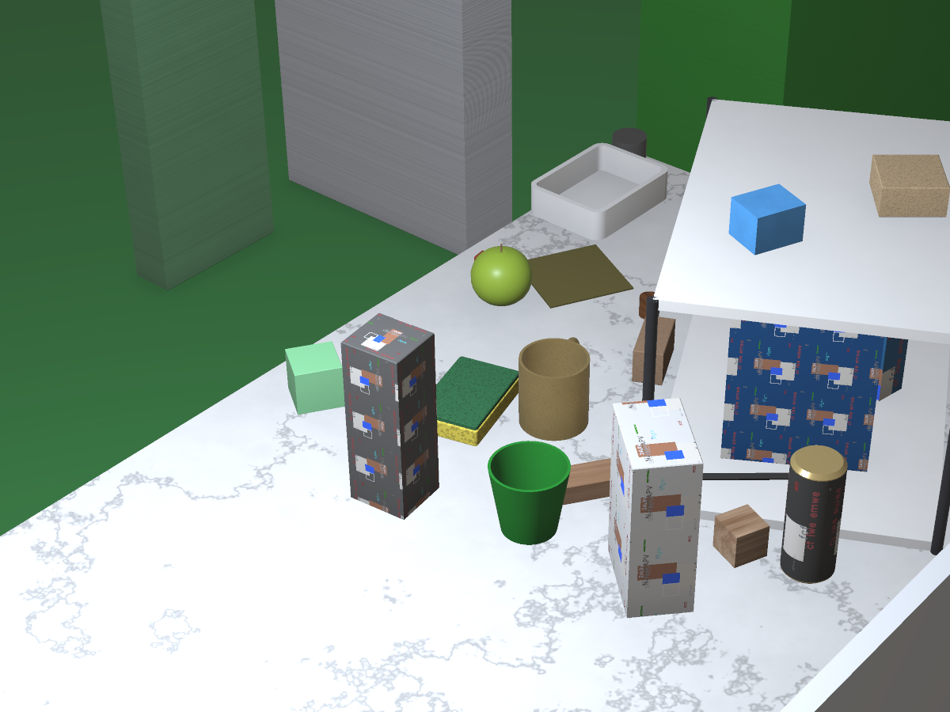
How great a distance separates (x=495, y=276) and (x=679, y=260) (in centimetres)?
40.3

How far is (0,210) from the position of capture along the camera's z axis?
3.703m

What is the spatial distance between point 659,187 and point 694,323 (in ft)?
0.964

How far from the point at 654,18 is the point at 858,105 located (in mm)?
412

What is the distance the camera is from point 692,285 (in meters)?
1.814

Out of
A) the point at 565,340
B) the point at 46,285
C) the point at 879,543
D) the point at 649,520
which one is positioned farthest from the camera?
the point at 46,285

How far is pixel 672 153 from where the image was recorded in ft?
11.083

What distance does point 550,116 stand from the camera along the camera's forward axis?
398.9cm

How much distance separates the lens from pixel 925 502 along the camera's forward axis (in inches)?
75.87

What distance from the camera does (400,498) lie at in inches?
75.56

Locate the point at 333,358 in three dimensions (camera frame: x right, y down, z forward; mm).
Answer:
(-154, 3, 2080)

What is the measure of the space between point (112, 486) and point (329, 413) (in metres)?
0.251

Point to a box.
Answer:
[654,506]

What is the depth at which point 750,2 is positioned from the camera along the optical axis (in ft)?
10.224

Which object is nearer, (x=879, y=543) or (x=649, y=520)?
(x=649, y=520)

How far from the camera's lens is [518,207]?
3681mm

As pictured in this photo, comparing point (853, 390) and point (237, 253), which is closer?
point (853, 390)

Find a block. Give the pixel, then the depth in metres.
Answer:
(741, 535), 1.847 metres

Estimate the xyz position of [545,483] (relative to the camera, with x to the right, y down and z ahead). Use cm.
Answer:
(7.1, 12.9, 192.4)
